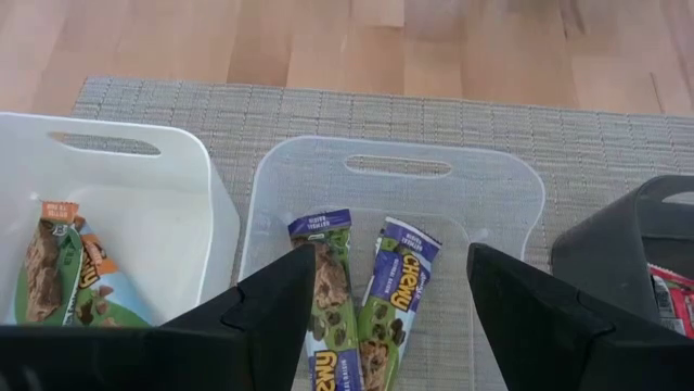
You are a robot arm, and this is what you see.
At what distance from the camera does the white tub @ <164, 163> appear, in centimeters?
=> 20.4 cm.
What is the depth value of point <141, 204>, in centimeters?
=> 23.7 cm.
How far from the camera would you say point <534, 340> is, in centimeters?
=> 7.1 cm.
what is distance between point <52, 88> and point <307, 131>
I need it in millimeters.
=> 201 mm.
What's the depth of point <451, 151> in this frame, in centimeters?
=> 17.4 cm.
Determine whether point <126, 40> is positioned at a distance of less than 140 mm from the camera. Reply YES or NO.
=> NO.
